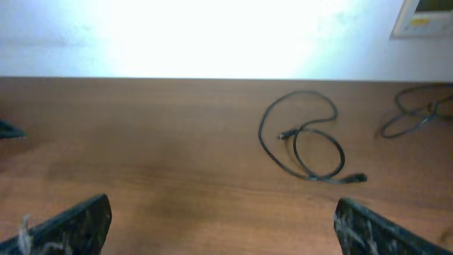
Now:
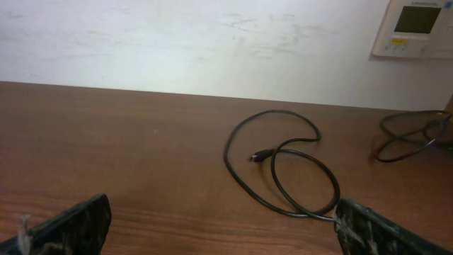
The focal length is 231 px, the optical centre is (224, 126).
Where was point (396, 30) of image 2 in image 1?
[416, 10]
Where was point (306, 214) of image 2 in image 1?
[316, 178]
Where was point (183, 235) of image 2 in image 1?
[235, 191]
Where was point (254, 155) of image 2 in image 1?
[281, 135]
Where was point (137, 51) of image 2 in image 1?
[182, 46]
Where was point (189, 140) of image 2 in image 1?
[231, 123]
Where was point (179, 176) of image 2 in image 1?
[228, 152]
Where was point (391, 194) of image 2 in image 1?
[385, 162]
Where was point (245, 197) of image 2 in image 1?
[274, 166]
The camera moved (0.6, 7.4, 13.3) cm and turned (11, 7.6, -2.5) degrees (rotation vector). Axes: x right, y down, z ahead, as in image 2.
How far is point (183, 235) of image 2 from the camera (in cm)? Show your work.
Same point in image 1: (235, 191)
Lens distortion: small
With the camera's turn undone = (235, 191) rotated by (-11, -7.6, 2.5) degrees = (200, 242)
Shift in x = 200 − 183 = 17 px
Pixels from centre = 200 − 224 = -24 px
Depth = (focal length × move right − pixels from centre × move ahead) / shift = (231 × 0.6 − (-24) × 13.3) / 17 = (138.6 − (-319.2)) / 17 = 457.8 / 17 = 26.9 cm
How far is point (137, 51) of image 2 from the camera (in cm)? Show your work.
Same point in image 1: (182, 46)
Lens distortion: small
With the camera's turn undone = (182, 46) rotated by (-11, -7.6, 2.5) degrees = (155, 89)
Shift in y = 89 − 51 = 38 px
Pixels from centre = 89 − 126 = -37 px
Depth = (focal length × move down − pixels from centre × move ahead) / shift = (231 × 7.4 − (-37) × 13.3) / 38 = (1709.4 − (-492.1)) / 38 = 2201.5 / 38 = 57.9 cm
